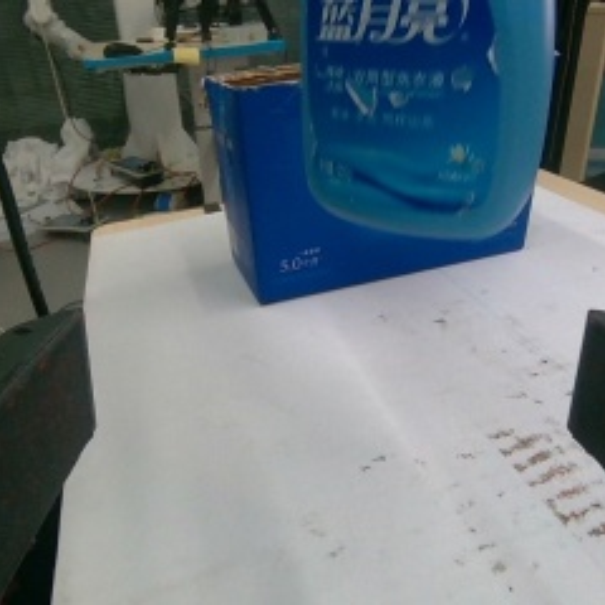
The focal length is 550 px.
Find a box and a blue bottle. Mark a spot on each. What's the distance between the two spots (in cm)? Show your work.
Box: at (303, 253), depth ≈ 42.7 cm
Blue bottle: at (427, 69), depth ≈ 15.4 cm
Gap across the image ≈ 3.6 cm
Depth gap = 42.7 - 15.4 = 27.3 cm
Distance = √(gap across the image² + depth gap²) = √(3.6² + 27.3²) = 27.5 cm
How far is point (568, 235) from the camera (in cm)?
51.0
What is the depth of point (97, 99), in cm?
310.2
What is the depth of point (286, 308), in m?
0.435
